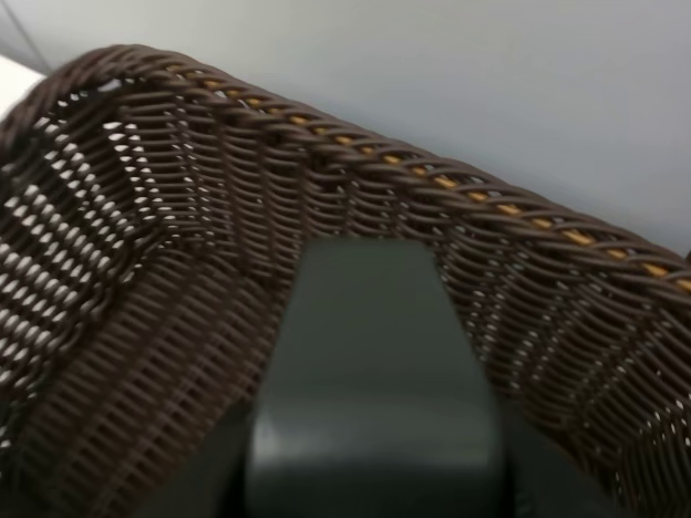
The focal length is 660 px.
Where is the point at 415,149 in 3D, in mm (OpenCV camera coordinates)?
(25, -38, 235)

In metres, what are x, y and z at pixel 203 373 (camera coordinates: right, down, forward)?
(-0.062, 0.050, 0.292)

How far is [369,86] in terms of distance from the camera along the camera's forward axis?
29.4 centimetres

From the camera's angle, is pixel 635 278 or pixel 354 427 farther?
pixel 635 278

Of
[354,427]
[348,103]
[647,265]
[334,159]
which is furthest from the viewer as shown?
[348,103]

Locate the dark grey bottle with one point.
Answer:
[373, 393]

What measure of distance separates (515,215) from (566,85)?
62 millimetres

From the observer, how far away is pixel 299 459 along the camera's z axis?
0.080 m

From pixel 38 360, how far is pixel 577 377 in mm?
221

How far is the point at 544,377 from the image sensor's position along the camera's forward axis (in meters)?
0.256

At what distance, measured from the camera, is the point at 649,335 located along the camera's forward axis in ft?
0.697

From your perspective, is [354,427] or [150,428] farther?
[150,428]

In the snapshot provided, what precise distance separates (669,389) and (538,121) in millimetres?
110

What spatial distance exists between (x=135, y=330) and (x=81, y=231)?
0.050m

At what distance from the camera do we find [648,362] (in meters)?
0.220

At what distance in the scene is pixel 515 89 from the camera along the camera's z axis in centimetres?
25.7

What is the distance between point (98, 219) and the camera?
30.2cm

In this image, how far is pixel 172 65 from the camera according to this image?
276 mm
